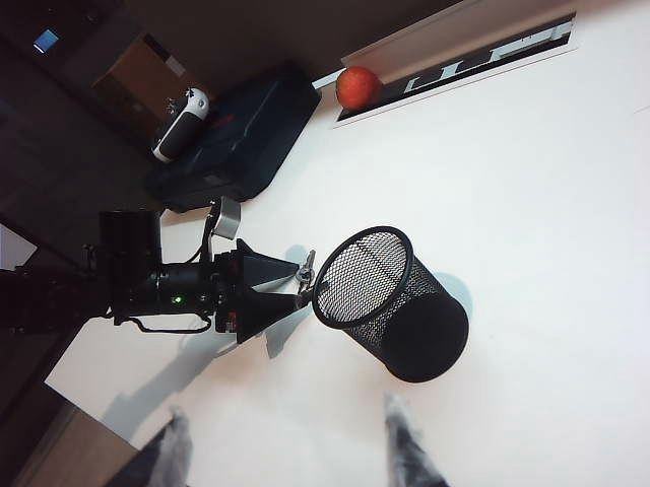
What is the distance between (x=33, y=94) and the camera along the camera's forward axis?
9.336ft

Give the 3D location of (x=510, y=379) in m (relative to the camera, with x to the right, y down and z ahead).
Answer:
(0.128, 0.098, 0.330)

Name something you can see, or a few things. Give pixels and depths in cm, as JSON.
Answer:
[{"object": "basket", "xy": [391, 303], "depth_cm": 31.3}, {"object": "dark blue box", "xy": [240, 132], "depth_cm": 78.6}]

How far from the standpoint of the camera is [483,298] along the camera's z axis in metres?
0.385

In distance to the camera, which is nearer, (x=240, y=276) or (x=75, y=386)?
(x=240, y=276)

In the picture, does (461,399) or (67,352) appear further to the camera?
(67,352)

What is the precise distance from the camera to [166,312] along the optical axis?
498mm

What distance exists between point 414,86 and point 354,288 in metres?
0.416

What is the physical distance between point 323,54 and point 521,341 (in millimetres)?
663

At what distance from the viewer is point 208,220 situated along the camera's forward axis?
1.546 feet

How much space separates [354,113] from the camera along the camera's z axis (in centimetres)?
76.2

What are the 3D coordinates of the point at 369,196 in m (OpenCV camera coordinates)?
(0.049, -0.058, 0.585)

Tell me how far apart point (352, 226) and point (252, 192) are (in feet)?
0.967

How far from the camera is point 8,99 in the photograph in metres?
2.762

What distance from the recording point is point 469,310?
386mm

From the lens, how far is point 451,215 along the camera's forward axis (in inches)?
18.48

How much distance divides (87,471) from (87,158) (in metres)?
1.943

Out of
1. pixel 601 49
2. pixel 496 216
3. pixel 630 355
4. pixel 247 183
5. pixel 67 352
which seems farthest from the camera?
pixel 67 352
